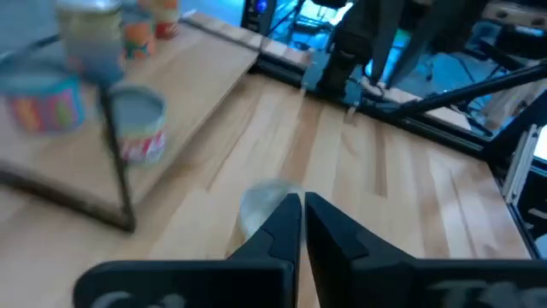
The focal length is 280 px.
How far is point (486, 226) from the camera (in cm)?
43.9
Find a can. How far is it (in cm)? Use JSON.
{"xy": [38, 85], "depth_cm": 25.5}
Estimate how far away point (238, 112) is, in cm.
47.3
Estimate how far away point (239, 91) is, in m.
0.521
